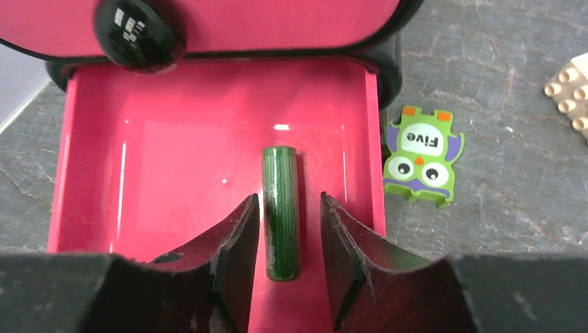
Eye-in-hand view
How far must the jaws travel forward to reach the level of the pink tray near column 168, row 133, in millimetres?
approximately 53 millimetres
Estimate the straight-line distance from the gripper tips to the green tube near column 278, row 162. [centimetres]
approximately 2.1 centimetres
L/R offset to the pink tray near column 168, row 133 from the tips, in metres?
0.076 metres left
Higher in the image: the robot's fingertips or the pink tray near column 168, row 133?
the pink tray near column 168, row 133
